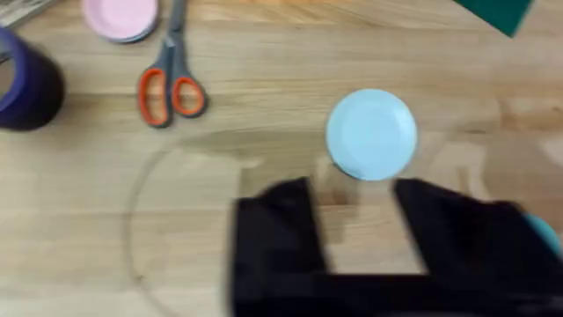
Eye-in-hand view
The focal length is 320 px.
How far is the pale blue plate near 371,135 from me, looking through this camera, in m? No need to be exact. Its depth is about 0.40 m.
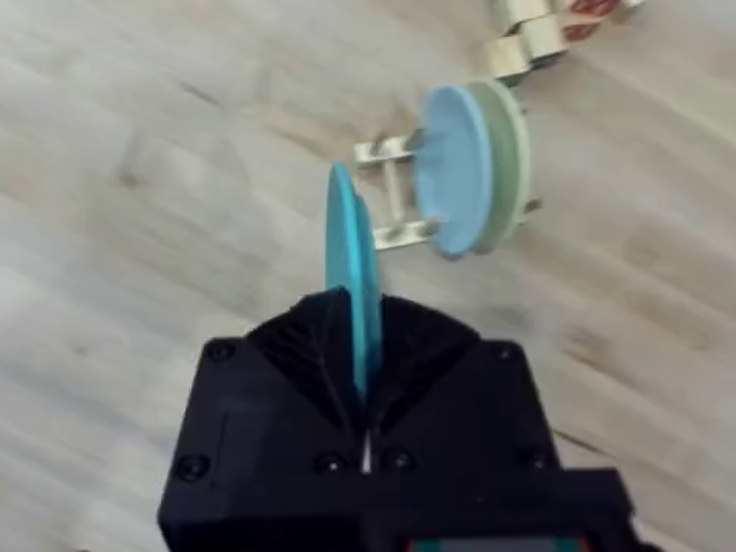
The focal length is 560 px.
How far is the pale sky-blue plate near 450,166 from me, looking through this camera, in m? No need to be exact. Its depth is about 0.39 m.
